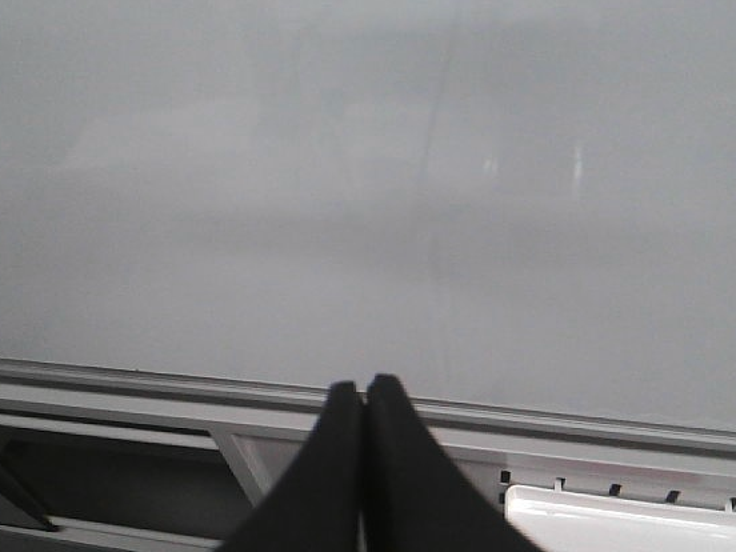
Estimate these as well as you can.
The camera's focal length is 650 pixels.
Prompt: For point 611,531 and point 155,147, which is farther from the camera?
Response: Farther: point 611,531

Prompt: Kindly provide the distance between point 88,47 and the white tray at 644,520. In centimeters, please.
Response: Best guess: 48.0 cm.

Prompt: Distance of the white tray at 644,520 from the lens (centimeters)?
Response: I'd estimate 49.7 cm.

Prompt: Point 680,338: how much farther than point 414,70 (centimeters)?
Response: by 8.4 cm

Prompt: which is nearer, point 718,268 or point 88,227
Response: It's point 718,268.

